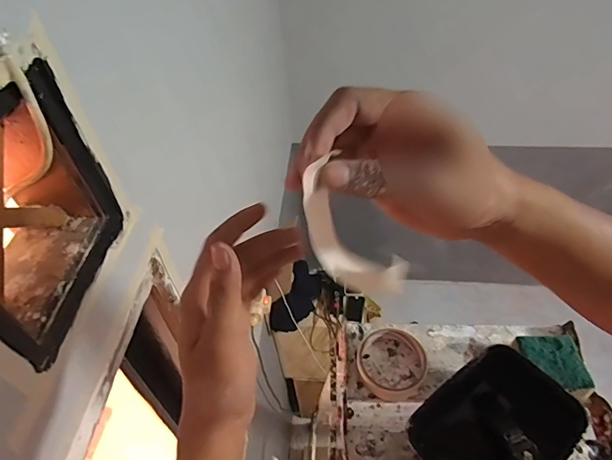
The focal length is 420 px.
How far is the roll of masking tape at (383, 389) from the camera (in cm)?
52.3
